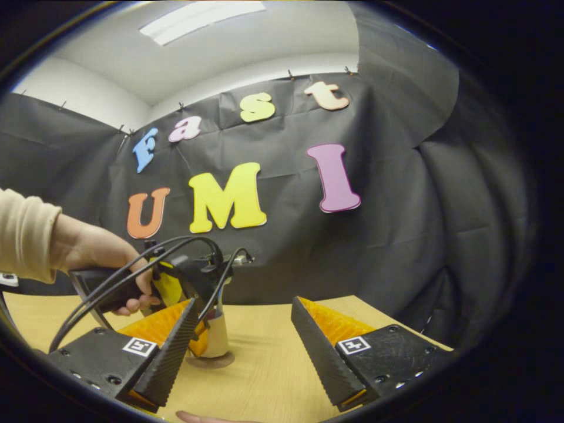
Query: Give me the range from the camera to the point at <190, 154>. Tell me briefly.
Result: 89.3 cm or so.
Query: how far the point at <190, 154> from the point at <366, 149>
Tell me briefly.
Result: About 87.3 cm.
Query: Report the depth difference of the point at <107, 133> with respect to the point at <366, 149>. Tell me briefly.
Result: By about 23.1 cm.
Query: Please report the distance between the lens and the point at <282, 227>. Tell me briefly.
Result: It's 69.7 cm away.
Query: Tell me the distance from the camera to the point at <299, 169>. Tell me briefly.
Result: 74.1 cm, roughly.
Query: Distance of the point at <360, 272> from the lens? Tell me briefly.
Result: Maybe 62.0 cm.
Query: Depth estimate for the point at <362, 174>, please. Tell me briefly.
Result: Estimated at 66.8 cm.
